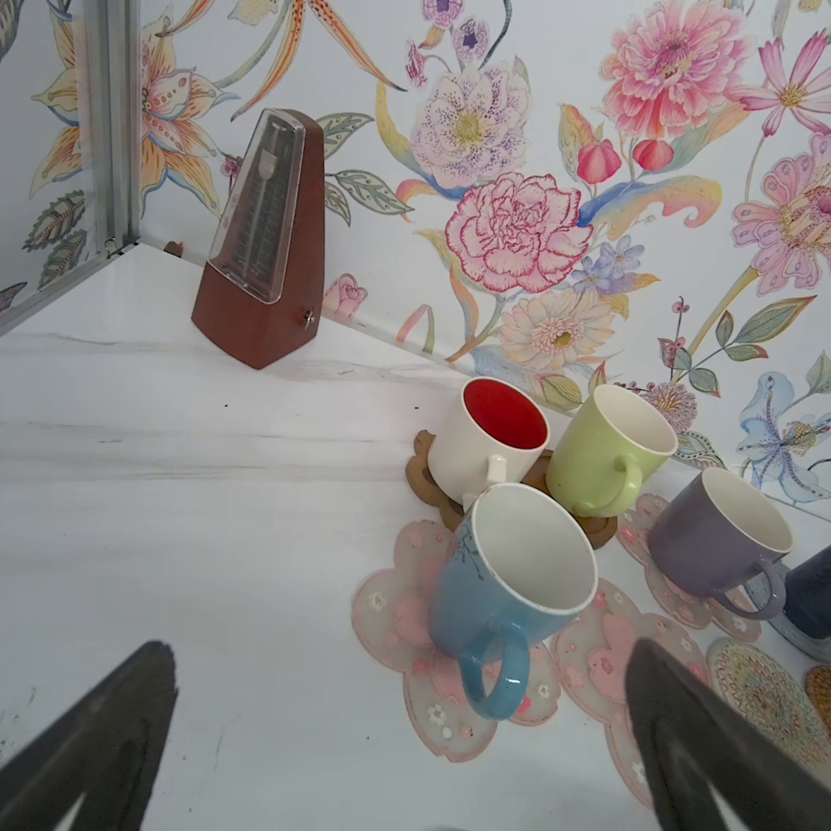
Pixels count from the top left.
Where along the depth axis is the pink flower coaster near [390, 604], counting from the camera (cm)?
33.2 cm
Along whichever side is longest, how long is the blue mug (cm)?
11.2 cm
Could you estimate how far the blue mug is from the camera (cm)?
24.9 cm
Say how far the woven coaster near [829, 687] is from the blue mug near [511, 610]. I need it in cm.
39.6 cm
